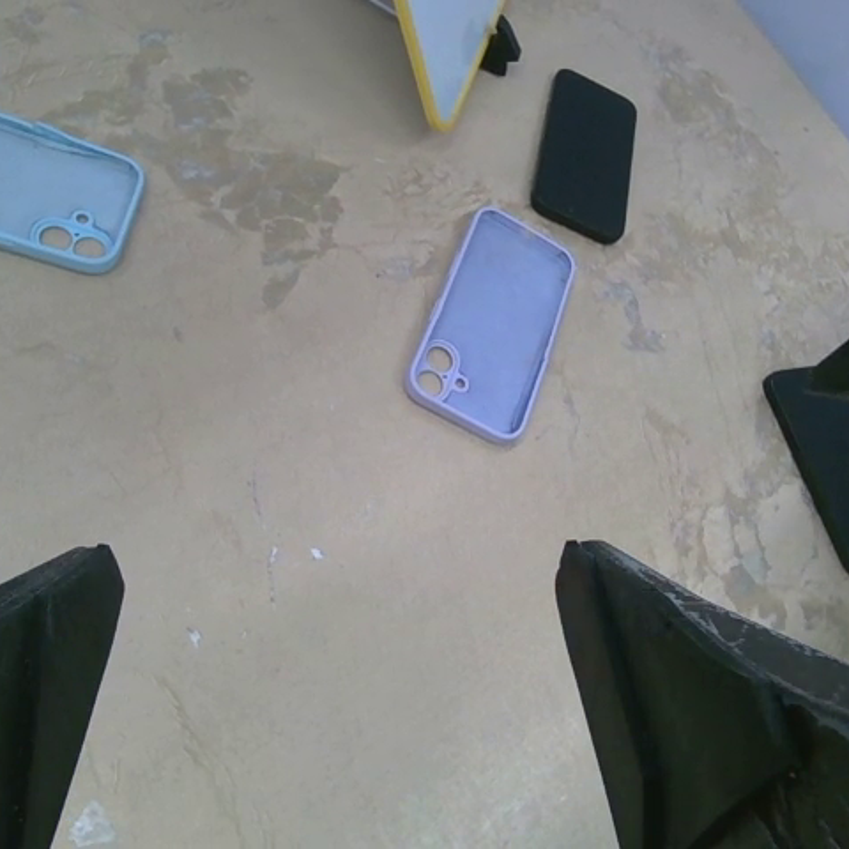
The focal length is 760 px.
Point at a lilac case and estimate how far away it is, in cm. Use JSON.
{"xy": [476, 370], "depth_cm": 45.0}
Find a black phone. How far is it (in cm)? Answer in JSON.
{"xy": [581, 186], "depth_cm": 52.8}
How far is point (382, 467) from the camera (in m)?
0.410
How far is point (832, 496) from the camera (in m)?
0.499
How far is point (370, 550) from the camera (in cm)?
39.1
